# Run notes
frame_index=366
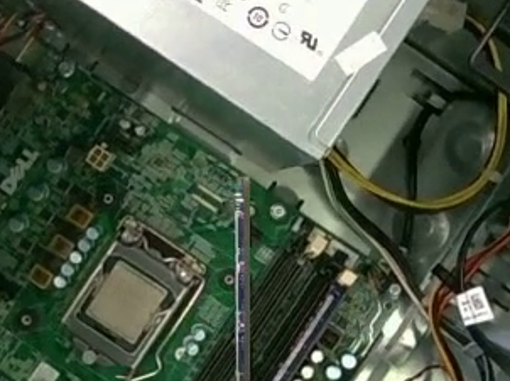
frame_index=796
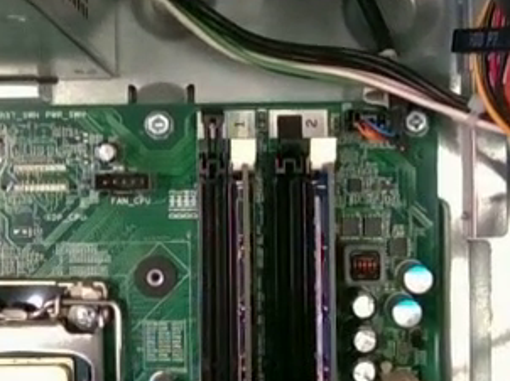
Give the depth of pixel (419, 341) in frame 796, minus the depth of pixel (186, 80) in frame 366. -1.4 in
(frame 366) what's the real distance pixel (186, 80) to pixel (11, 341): around 7.5 in
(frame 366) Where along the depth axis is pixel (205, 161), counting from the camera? around 13.6 in
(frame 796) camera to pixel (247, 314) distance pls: around 6.9 in
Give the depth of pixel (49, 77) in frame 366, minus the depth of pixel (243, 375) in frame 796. 6.5 in
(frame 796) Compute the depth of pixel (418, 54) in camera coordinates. around 7.7 in
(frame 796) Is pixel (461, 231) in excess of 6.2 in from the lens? yes
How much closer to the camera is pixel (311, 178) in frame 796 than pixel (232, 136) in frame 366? 5.7 in
